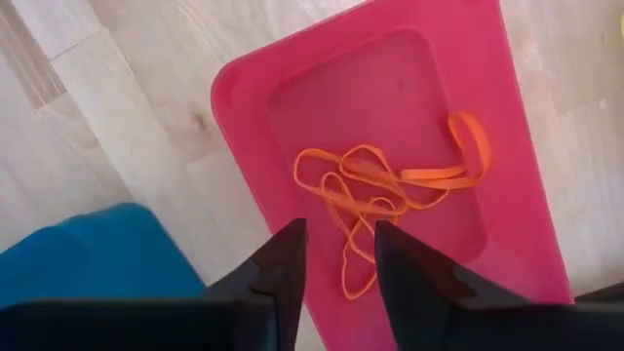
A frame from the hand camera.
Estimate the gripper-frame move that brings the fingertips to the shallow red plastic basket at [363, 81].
right: 2.1 centimeters, up: 4.2 centimeters, forward: 11.0 centimeters
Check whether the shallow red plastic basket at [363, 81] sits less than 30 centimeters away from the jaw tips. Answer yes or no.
yes
